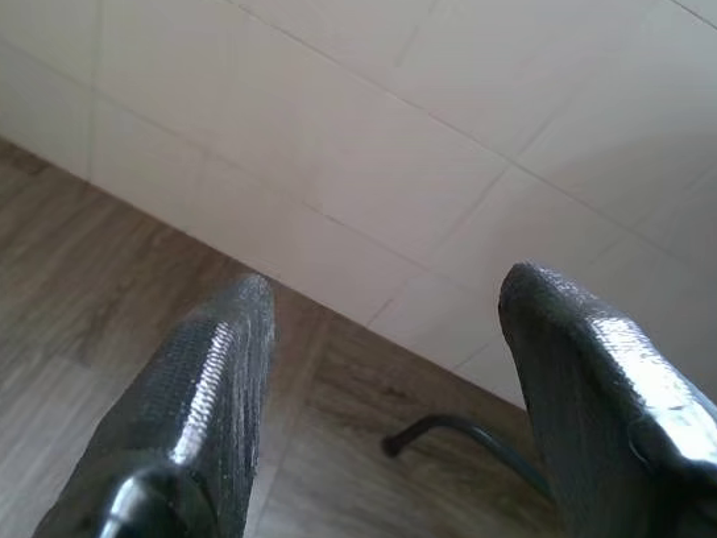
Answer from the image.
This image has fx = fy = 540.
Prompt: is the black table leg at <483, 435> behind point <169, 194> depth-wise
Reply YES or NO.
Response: NO.

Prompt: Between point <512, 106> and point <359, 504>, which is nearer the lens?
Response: point <512, 106>

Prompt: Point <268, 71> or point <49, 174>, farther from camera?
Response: point <49, 174>

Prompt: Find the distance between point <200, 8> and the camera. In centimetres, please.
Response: 63.7

